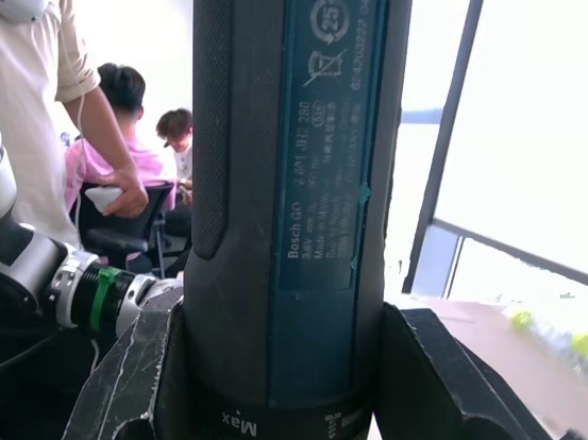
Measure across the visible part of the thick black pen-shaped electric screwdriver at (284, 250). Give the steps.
Actual size ≈ 3.3 cm
Opposite edges: (193, 247), (383, 254)
Apparent size = √((383 − 193)² + (254 − 247)²) = 190 px
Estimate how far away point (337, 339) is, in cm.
7.2
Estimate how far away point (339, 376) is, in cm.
7.4
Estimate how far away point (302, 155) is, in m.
0.062
